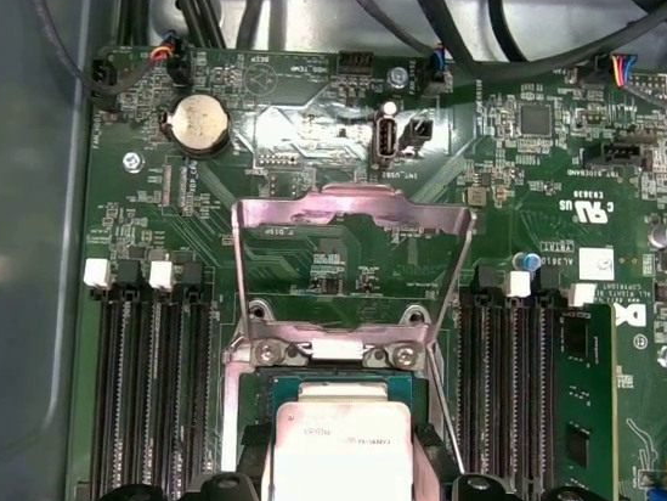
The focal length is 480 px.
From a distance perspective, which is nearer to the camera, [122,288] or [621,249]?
[122,288]

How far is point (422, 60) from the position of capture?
0.589 ft

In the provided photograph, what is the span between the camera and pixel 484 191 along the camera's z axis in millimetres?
174

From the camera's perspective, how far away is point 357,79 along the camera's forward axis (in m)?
0.178

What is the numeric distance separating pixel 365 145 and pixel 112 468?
0.465ft

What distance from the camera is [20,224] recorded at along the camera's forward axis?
133 millimetres

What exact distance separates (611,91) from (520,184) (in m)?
0.052

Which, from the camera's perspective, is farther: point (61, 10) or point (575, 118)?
point (575, 118)

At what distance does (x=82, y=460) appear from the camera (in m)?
0.159

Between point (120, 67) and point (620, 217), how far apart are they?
0.191 m

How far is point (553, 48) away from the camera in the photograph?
19.6 centimetres

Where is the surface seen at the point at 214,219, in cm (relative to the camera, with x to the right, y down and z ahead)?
(-4.2, -1.1, 17.0)

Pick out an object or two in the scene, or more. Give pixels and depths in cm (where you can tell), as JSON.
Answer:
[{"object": "cpu cover", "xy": [354, 207]}, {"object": "green memory module", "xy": [584, 399], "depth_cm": 15.2}]

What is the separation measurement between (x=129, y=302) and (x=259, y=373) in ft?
0.161

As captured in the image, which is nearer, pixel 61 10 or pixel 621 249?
pixel 61 10

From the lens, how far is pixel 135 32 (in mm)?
187

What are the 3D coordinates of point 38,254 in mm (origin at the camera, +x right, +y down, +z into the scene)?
(-90, 1, 143)

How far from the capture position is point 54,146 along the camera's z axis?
15.0 cm
